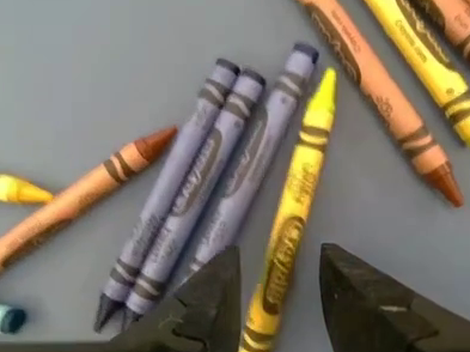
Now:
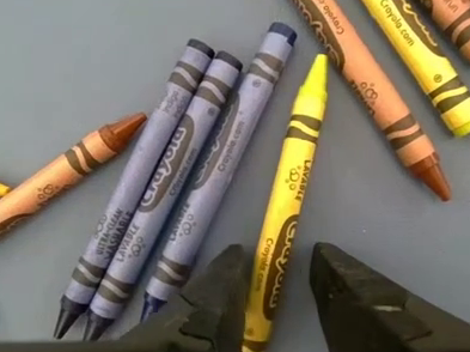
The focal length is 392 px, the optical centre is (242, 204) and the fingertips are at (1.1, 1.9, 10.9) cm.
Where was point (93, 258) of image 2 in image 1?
[129, 258]
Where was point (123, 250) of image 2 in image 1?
[157, 252]
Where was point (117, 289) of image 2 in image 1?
[151, 287]
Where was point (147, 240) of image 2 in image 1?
[178, 242]
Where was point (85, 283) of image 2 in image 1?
[121, 281]
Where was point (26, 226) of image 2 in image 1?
[68, 230]
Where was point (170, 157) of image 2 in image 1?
[200, 167]
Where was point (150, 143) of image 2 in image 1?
[180, 153]
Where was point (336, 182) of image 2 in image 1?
[348, 188]
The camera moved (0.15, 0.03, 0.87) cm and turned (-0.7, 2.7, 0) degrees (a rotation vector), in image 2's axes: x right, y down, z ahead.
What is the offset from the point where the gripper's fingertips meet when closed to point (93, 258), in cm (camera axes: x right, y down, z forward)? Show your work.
In image 1: (129, 258)
Lens distortion: small
With the camera's turn undone = (129, 258) rotated by (0.7, -2.7, 0) degrees = (109, 254)
Shift in x = 109 − 93 = 16 px
Pixels from centre = 109 − 242 = -133 px
Depth = (focal length × move right − pixels from centre × move ahead) ÷ shift = (392 × 0.15 − (-133) × 0.87) ÷ 16 = (58.8 − (-115.71)) ÷ 16 = 174.51 ÷ 16 = 10.9 cm
Right of the camera = (x − centre x) × depth ÷ focal length = (93 − 242) × 10.9 ÷ 392 = -4.1 cm
Down from the camera = (y − centre y) × depth ÷ focal length = (258 − 204) × 10.9 ÷ 392 = 1.5 cm
Offset = (right, down, depth) − fingertips = (-4.1, 1.5, 10.9) − (1.1, 1.9, 10.9) = (-5.2, -0.4, 0.0) cm
Is that point where the fingertips would close? no
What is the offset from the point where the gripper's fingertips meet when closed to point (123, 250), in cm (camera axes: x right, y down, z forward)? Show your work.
In image 1: (157, 252)
Lens distortion: small
With the camera's turn undone = (157, 252) rotated by (0.7, -2.7, 0) degrees = (138, 248)
Shift in x = 138 − 123 = 15 px
Pixels from centre = 138 − 242 = -104 px
Depth = (focal length × move right − pixels from centre × move ahead) ÷ shift = (392 × 0.15 − (-104) × 0.87) ÷ 15 = (58.8 − (-90.48)) ÷ 15 = 149.28 ÷ 15 = 10.0 cm
Right of the camera = (x − centre x) × depth ÷ focal length = (123 − 242) × 10.0 ÷ 392 = -3.0 cm
Down from the camera = (y − centre y) × depth ÷ focal length = (250 − 204) × 10.0 ÷ 392 = 1.2 cm
Offset = (right, down, depth) − fingertips = (-3.0, 1.2, 10.0) − (1.1, 1.9, 10.9) = (-4.1, -0.7, -0.9) cm
Is that point where the fingertips would close? maybe
